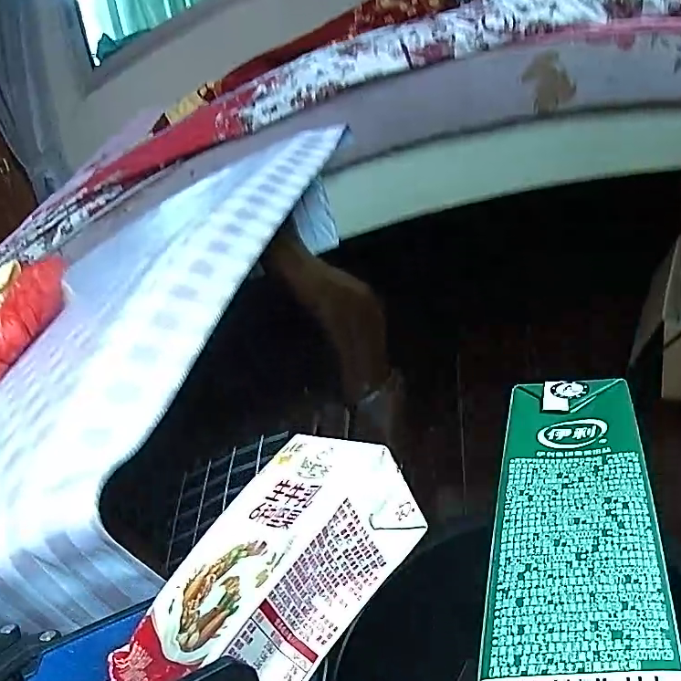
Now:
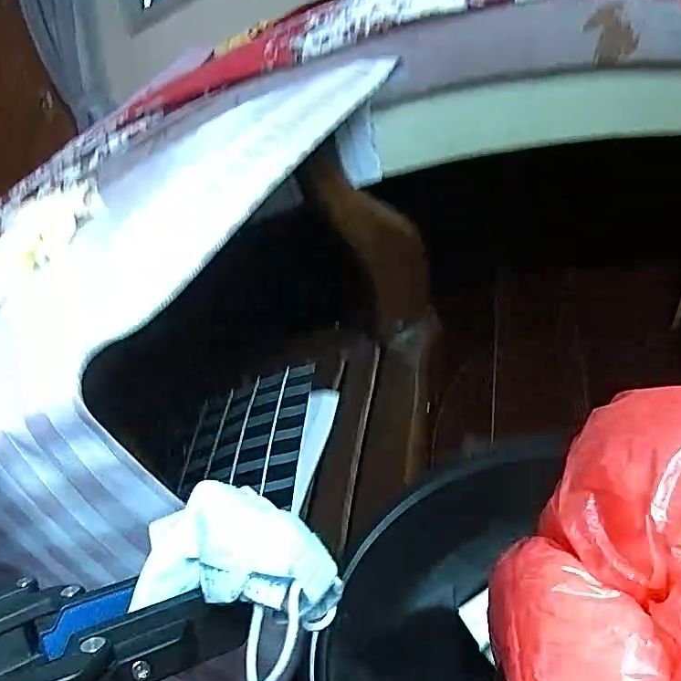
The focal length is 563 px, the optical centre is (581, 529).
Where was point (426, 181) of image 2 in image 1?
[380, 240]
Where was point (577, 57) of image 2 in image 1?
[517, 109]
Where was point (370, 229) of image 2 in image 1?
[330, 300]
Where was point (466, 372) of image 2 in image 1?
[433, 427]
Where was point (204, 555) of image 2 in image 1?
moved
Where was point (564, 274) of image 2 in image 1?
[521, 320]
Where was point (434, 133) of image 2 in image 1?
[384, 195]
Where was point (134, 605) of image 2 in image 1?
moved
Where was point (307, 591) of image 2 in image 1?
moved
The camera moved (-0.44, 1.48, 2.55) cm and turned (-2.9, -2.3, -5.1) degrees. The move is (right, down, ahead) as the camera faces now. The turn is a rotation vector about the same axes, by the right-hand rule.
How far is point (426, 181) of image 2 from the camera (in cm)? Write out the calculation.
Match in image 1: (380, 240)
Lens distortion: too large to triangulate
Depth by eye ≈ 76.3 cm
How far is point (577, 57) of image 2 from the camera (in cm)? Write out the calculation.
Match in image 1: (517, 109)
Lens distortion: too large to triangulate
Depth by eye ≈ 47.2 cm
